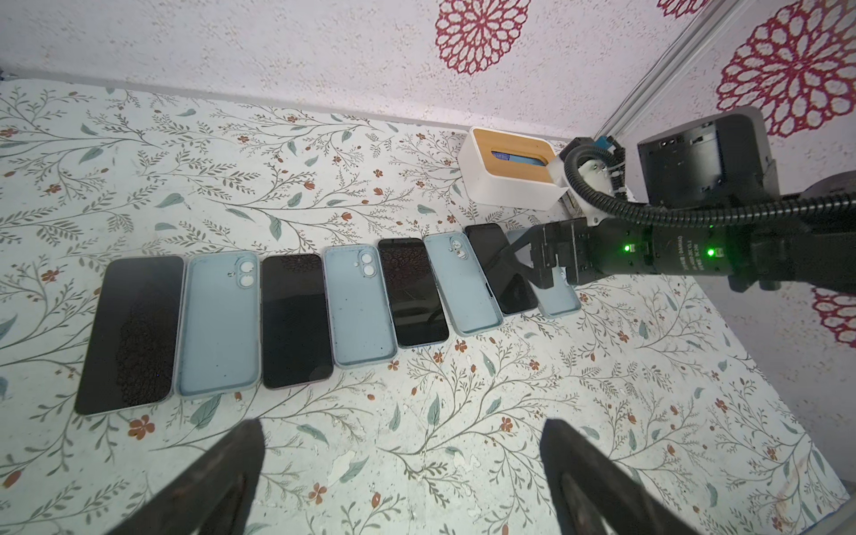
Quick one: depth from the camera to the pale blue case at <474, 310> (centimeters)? 41.1cm, roughly.
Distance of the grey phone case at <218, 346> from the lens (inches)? Depth: 12.2in.
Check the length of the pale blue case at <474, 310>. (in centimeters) Approximately 15.0cm.
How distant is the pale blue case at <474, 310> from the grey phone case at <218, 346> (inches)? About 12.0in, straight-line.
